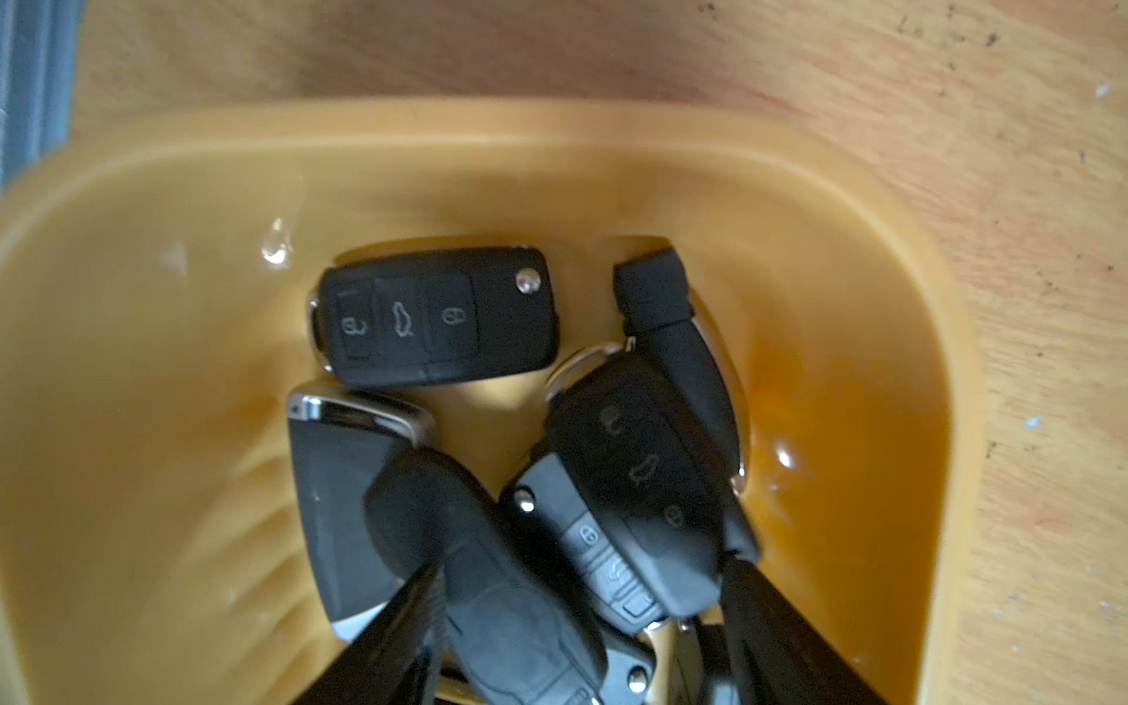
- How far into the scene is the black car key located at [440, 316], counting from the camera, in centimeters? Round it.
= 11
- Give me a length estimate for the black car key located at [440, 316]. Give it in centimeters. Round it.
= 7
